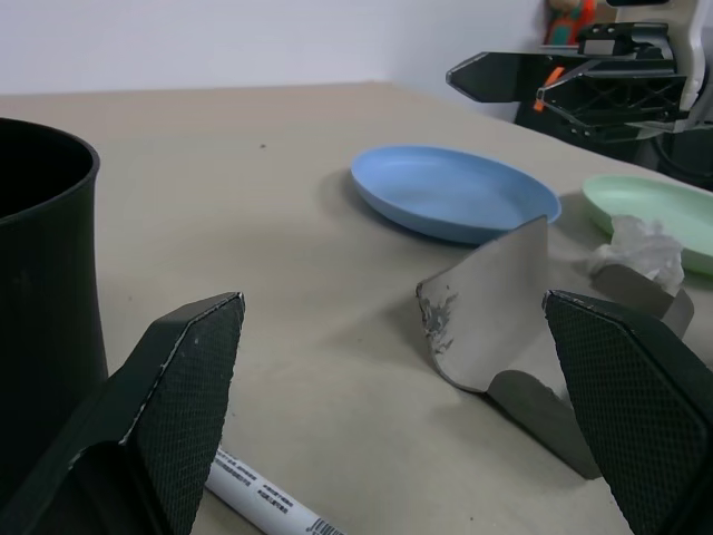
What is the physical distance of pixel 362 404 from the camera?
0.627 feet

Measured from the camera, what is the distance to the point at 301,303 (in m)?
0.247

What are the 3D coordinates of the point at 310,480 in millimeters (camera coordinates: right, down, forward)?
(-17, 75, 156)

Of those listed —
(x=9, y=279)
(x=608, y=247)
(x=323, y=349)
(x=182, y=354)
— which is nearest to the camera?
(x=182, y=354)

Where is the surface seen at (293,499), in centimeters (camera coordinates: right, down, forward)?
(-2.1, 7.6, 14.4)

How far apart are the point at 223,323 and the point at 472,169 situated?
417mm

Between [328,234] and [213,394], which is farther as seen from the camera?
[328,234]

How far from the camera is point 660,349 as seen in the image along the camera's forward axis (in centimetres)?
6.8

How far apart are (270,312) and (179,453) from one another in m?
0.172

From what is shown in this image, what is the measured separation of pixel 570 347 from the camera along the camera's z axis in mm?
90

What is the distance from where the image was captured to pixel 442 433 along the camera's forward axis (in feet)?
0.600

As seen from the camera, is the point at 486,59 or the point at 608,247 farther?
the point at 608,247

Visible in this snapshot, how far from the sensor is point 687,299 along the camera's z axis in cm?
24.7

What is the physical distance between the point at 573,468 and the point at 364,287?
14.2cm

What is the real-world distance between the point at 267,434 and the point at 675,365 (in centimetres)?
14.4

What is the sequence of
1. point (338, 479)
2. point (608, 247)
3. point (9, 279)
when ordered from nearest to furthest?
point (9, 279)
point (338, 479)
point (608, 247)

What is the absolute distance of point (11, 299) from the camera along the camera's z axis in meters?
0.102

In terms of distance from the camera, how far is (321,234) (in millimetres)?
319

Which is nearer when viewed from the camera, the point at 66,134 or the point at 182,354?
the point at 182,354

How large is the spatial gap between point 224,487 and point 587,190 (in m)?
0.421

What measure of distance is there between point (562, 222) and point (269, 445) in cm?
32.6

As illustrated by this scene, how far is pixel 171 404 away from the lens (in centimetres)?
6.5

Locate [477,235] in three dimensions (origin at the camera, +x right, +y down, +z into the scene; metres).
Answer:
(0.087, -0.025, 0.318)
